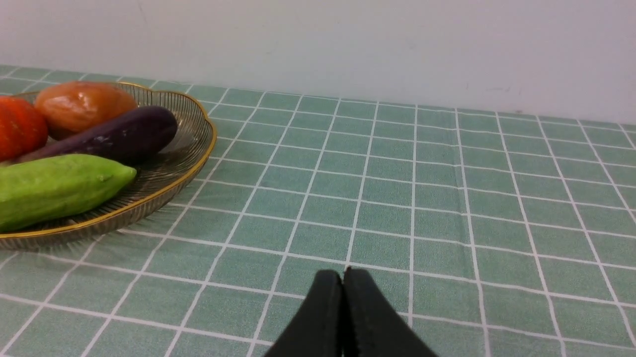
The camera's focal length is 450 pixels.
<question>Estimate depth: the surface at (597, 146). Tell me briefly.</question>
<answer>47.6 cm from the camera.</answer>
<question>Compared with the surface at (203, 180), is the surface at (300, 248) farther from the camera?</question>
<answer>no</answer>
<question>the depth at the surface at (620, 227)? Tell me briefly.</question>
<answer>It's 36.8 cm away.</answer>
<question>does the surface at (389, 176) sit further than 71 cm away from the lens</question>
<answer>no</answer>
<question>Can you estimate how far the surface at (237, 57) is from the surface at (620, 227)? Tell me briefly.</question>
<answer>roughly 44.3 cm</answer>
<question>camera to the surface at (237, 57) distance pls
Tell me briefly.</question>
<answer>The depth is 55.8 cm.</answer>
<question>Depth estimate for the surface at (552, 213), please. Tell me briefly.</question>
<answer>38.2 cm from the camera.</answer>
